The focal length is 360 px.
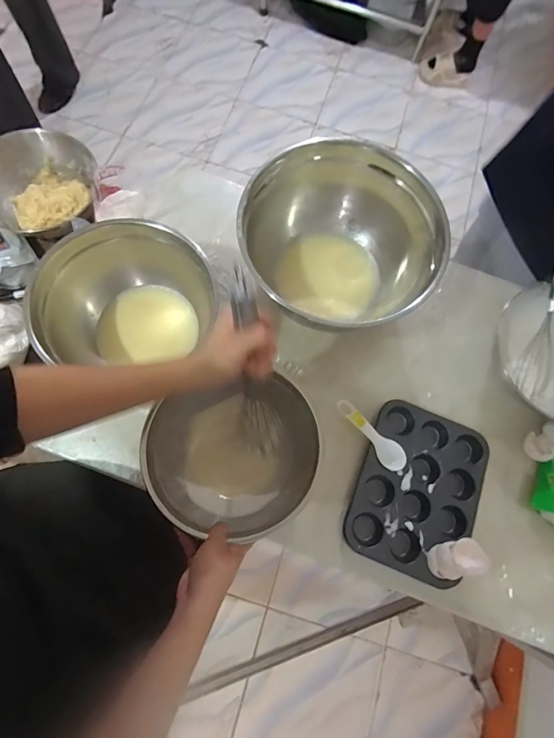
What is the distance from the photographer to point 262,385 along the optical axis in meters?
0.582

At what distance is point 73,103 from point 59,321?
1.716 metres

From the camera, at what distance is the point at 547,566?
1.882ft

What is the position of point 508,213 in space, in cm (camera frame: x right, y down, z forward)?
(53.3, -35.8, 83.1)

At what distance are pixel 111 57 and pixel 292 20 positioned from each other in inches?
37.29

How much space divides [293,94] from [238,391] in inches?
67.76

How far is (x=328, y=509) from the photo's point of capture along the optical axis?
57.6cm

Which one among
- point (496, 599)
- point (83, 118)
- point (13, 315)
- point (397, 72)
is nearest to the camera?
point (496, 599)

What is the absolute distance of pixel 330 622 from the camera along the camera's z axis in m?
1.148

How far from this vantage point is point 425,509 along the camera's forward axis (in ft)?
1.869

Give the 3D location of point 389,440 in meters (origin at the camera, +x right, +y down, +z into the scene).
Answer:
(0.185, 0.117, 0.591)

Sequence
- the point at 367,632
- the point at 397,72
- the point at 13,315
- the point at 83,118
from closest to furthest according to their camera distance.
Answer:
the point at 13,315
the point at 367,632
the point at 83,118
the point at 397,72

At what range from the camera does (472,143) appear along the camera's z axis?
1734 millimetres

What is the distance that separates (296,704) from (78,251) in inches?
52.20

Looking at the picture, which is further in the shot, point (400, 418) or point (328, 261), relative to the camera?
point (328, 261)

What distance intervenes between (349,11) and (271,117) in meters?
0.734

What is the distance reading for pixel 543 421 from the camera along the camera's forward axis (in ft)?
2.026

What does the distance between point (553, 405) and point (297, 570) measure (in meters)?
0.914

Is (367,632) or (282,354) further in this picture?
(367,632)

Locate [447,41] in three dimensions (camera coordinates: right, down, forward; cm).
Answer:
(85.2, -163.7, 180.0)

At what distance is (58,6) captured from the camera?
175.2 centimetres

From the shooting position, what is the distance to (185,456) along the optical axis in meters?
0.560

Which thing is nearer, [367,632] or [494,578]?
[494,578]
